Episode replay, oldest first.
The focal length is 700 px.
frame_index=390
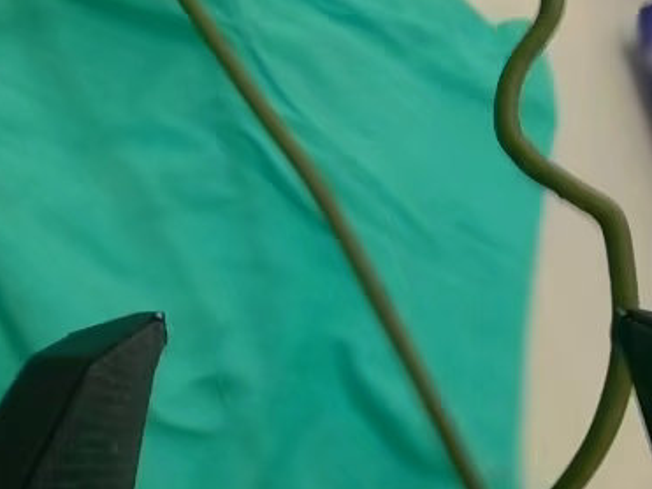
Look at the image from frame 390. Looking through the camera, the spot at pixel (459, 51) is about 14.5 inches away.
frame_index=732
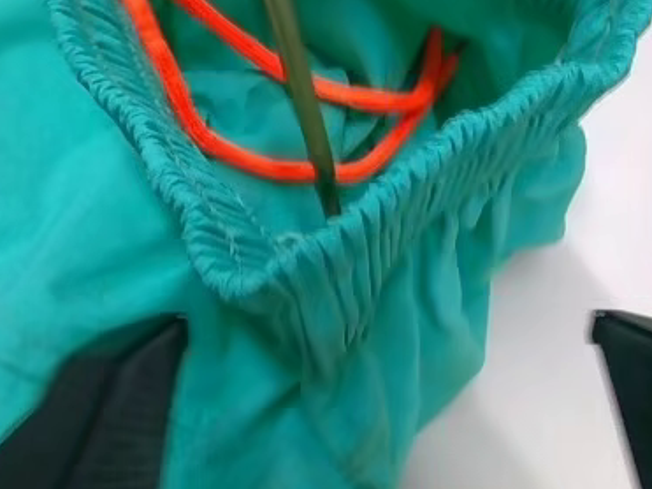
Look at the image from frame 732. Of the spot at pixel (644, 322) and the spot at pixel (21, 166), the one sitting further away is the spot at pixel (21, 166).
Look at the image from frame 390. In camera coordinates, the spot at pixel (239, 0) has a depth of 10.9 inches.
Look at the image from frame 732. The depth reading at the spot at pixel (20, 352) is 5.1 inches.
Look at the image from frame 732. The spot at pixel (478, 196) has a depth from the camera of 4.5 inches.
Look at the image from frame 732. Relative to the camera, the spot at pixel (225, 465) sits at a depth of 4.7 inches.
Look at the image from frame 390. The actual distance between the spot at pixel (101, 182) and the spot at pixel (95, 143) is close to 0.5 inches.
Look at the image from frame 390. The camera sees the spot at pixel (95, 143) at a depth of 8.6 inches.
